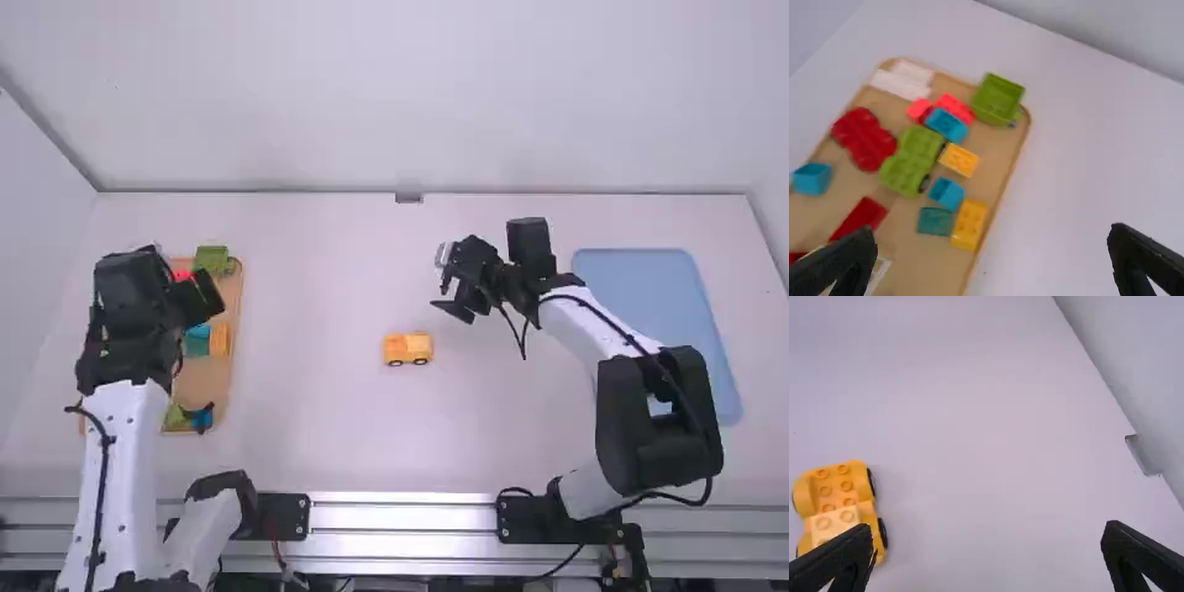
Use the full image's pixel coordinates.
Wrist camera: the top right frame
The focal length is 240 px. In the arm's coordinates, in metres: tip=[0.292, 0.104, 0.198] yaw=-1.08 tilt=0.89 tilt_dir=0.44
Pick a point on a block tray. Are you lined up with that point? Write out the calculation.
Block tray: pixel (933, 265)
Spot straight below the gripper: (982, 254)
Gap right in the image ≈ -0.061 m
Gap up in the image ≈ -0.013 m
Image right, in the arm's axes = (cos(yaw), sin(yaw)) = (cos(-1.08), sin(-1.08)) = (0.471, -0.882)
Image up, in the arm's axes = (-sin(yaw), cos(yaw)) = (0.882, 0.471)
Move = gap right · image right + gap up · image up = -0.061 · (0.471, -0.882) + (-0.013) · (0.882, 0.471) = (-0.040, 0.048) m
Goal = tip + move = (0.292, 0.104) + (-0.040, 0.048) = (0.252, 0.152) m
Distance to move = √((-0.040)² + 0.048²) = 0.062 m
Lined up (within 0.02 m)? 0.062 ≥ 0.02, so no
